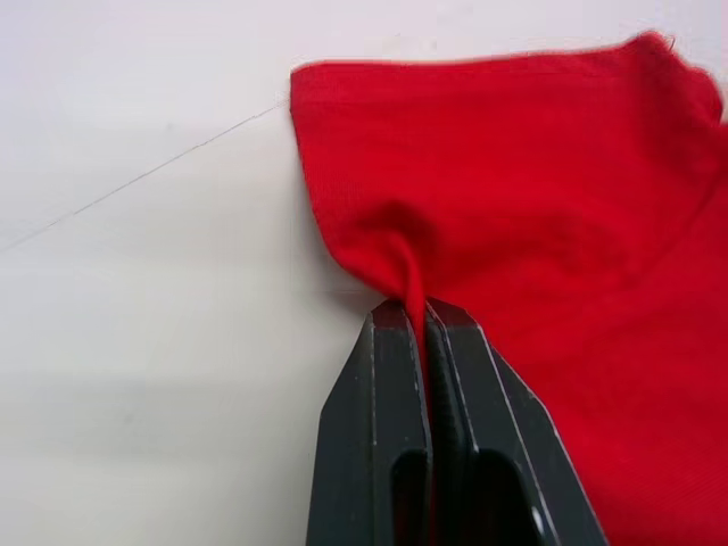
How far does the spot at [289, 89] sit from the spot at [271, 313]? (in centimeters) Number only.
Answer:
8.6
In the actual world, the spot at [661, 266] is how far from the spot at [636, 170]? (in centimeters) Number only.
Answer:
2.9
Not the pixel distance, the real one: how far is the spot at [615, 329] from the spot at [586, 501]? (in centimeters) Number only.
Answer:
5.4
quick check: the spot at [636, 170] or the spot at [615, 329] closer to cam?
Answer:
spot at [615, 329]
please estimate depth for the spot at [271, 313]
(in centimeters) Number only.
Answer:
10.8
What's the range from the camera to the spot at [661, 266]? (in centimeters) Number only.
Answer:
10.3
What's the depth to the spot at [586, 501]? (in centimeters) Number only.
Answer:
5.3
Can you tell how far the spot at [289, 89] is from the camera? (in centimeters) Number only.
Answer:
15.4
